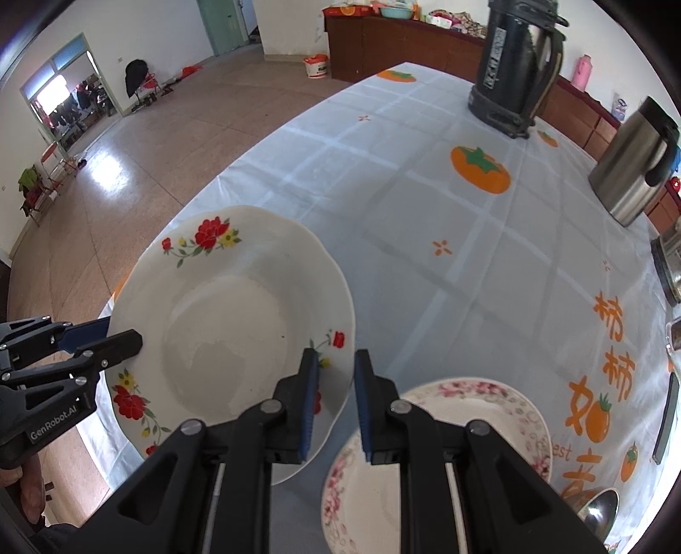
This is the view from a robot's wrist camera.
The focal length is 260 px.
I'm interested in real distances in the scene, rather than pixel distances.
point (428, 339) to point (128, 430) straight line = 22.9 cm
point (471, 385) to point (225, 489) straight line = 15.8 cm
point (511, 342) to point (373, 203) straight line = 19.2 cm
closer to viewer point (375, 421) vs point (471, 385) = point (375, 421)
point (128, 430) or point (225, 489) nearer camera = point (225, 489)
